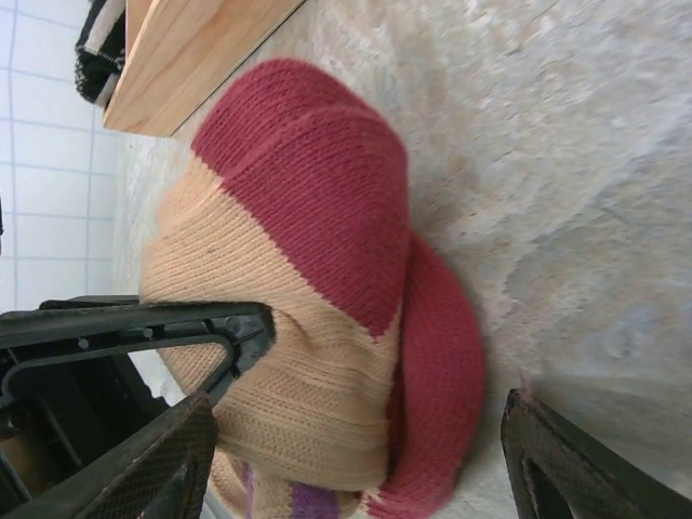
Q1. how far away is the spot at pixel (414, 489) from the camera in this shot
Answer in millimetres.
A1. 107 millimetres.

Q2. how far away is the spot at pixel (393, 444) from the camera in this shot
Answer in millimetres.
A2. 111 millimetres.

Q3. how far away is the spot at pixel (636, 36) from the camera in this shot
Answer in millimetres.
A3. 78 millimetres.

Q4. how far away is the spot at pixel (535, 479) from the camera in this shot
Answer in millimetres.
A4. 81 millimetres.

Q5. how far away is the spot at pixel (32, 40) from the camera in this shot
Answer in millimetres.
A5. 603 millimetres.

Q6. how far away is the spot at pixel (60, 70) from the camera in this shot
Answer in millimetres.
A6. 622 millimetres.

